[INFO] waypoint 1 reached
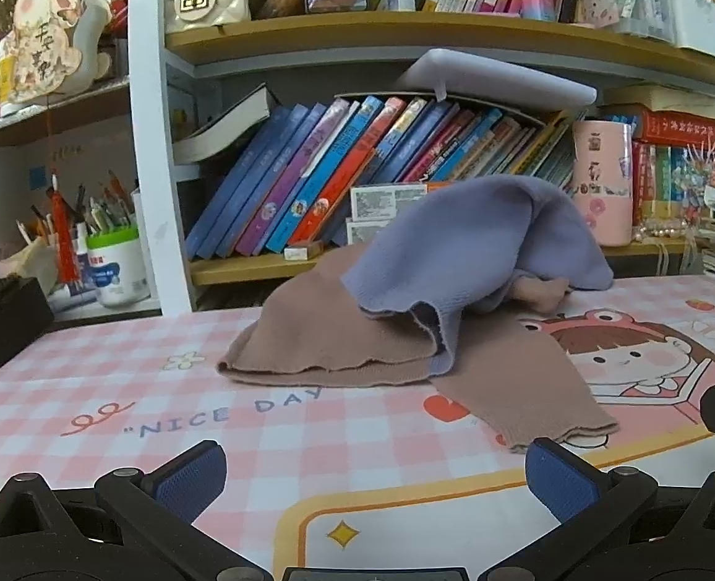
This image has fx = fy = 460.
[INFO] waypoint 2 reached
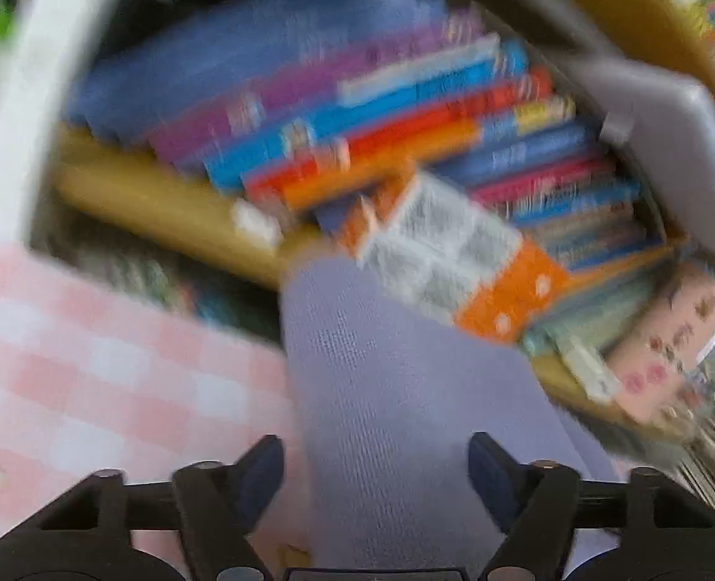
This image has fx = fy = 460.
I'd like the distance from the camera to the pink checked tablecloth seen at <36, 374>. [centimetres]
15.2 centimetres

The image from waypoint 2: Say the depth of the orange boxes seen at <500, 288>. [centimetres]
31.5 centimetres

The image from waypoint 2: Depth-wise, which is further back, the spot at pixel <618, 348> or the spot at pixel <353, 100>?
the spot at pixel <618, 348>

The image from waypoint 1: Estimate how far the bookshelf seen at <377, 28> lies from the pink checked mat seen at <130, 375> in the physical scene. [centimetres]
45.6 centimetres

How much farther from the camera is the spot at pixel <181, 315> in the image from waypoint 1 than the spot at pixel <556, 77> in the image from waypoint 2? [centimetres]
20.2 centimetres

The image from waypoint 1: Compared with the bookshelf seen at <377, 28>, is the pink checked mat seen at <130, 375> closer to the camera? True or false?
true

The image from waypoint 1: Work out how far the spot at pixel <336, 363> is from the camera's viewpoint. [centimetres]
34.4 centimetres

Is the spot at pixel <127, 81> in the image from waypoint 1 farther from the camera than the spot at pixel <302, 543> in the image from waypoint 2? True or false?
true

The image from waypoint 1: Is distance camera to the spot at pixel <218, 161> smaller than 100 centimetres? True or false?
true

